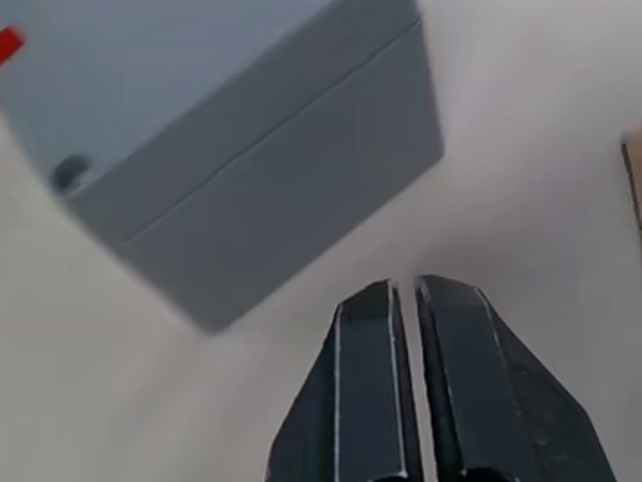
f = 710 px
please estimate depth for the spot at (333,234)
151 mm
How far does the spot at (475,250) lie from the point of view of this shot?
149 mm
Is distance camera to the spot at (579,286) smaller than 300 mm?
yes
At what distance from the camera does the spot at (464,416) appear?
68 mm
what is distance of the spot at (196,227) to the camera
123 mm
